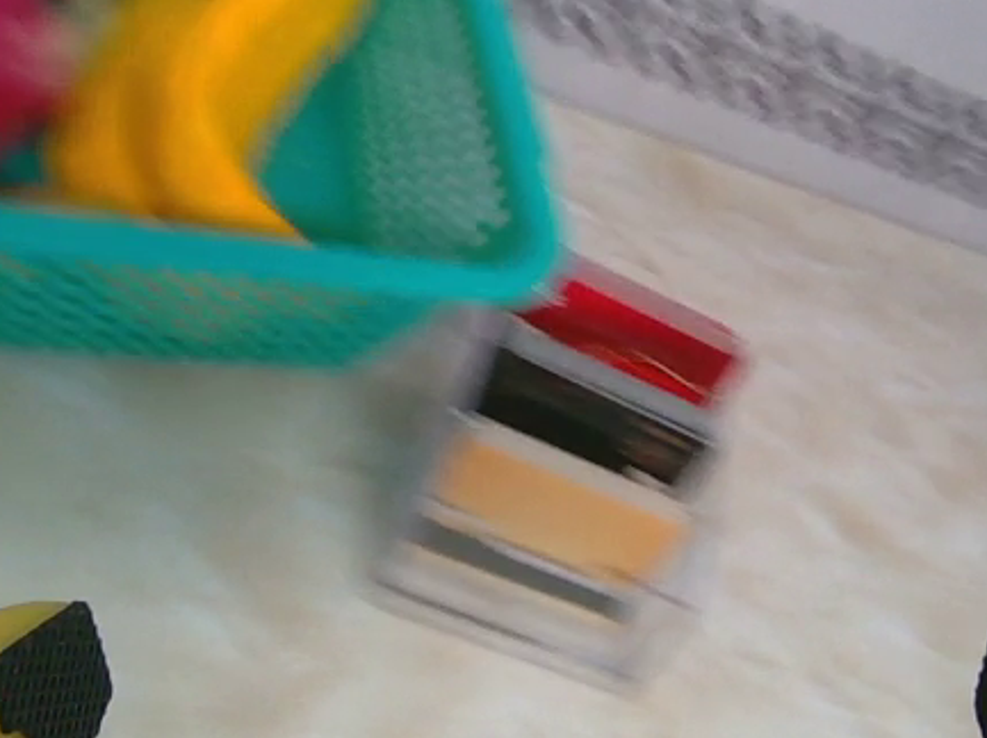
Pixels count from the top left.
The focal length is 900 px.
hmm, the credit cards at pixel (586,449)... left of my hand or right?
right
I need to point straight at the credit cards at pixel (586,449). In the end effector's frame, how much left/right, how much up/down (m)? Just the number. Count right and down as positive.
(0.017, 0.110)
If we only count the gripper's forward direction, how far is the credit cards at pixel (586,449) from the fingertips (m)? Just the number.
0.202
